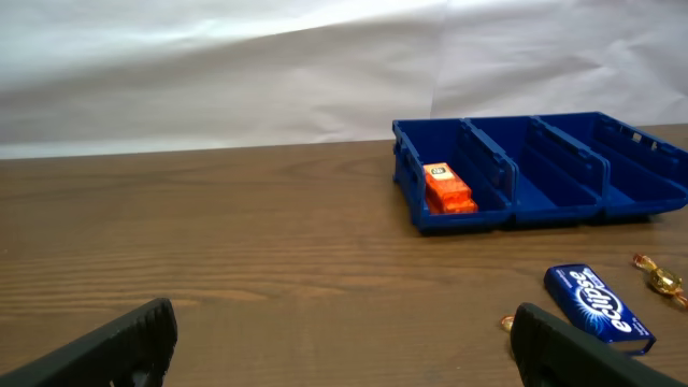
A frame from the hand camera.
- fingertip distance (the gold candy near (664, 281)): 36.5 cm
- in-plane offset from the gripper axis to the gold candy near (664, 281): right by 28.2 cm / down by 13.3 cm
